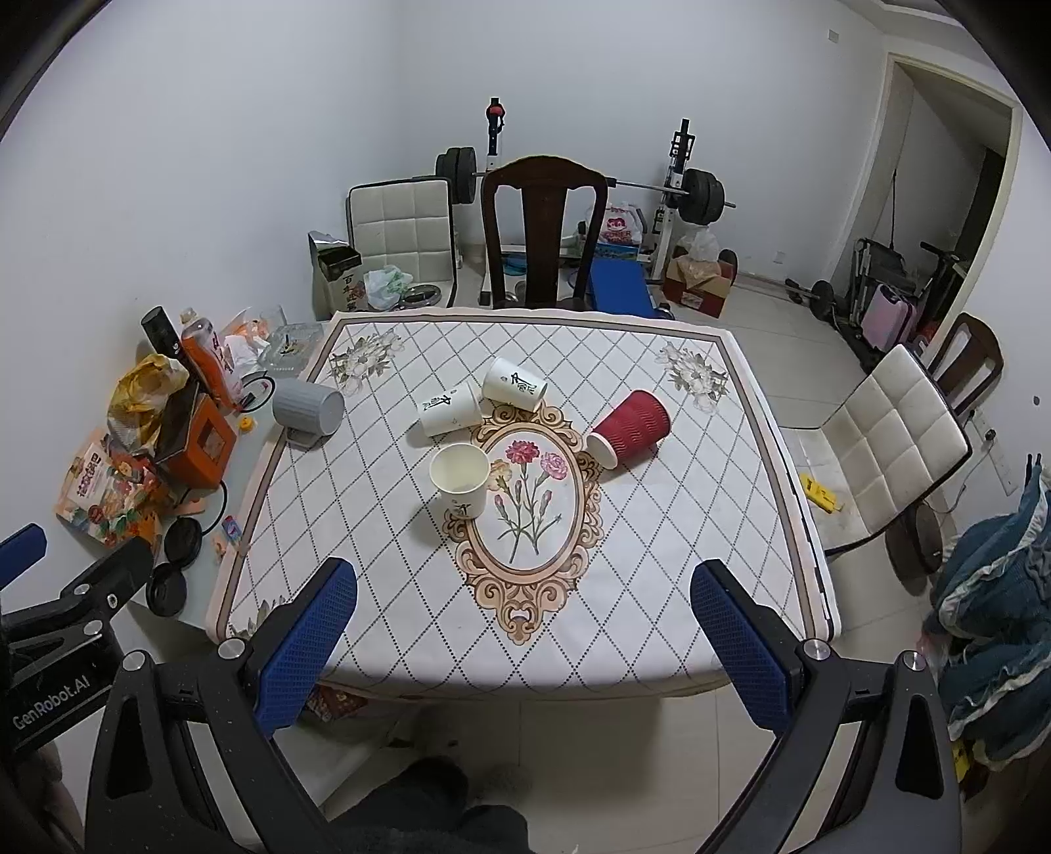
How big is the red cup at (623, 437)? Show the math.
Physical span ~ 12.6 cm
Edges: (598, 462), (660, 403)
Span in pixels = sqrt((660 - 598)**2 + (462 - 403)**2) = 86 px
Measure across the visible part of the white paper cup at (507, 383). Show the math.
Physical span ~ 9.4 cm
Edges: (487, 373), (541, 400)
Span in pixels = sqrt((541 - 487)**2 + (400 - 373)**2) = 60 px
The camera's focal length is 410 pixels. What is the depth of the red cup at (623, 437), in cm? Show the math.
Distance from the camera = focal length * physical span / span in pixels = 410 * 12.6 / 86 = 60.1 cm
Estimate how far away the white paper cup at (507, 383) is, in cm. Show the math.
Distance from the camera = focal length * physical span / span in pixels = 410 * 9.4 / 60 = 64.2 cm
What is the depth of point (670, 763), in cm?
81.6
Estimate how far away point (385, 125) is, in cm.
139.5
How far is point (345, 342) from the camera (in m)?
0.764
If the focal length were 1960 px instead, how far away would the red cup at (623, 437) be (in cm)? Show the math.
Distance from the camera = focal length * physical span / span in pixels = 1960 * 12.6 / 86 = 287.2 cm
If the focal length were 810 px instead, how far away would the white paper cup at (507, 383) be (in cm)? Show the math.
Distance from the camera = focal length * physical span / span in pixels = 810 * 9.4 / 60 = 126.9 cm
